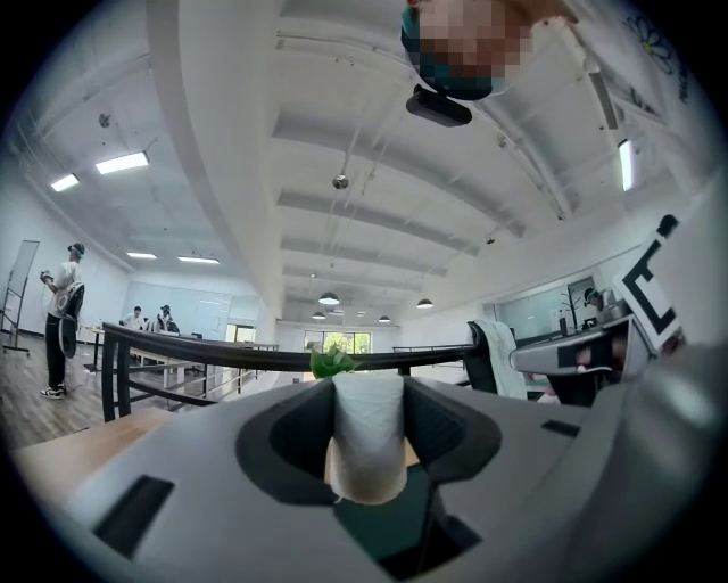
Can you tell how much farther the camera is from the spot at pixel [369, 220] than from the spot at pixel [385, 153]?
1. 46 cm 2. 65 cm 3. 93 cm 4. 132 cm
4
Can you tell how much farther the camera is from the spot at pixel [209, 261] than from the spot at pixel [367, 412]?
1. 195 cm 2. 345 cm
2
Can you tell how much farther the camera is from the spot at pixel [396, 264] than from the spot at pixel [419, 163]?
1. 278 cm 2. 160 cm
1
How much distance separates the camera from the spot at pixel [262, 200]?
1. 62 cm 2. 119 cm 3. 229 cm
3
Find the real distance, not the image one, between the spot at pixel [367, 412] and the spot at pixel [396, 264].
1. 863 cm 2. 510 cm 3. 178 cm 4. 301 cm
2
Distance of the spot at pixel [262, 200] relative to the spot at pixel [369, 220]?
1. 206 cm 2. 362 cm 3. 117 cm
1
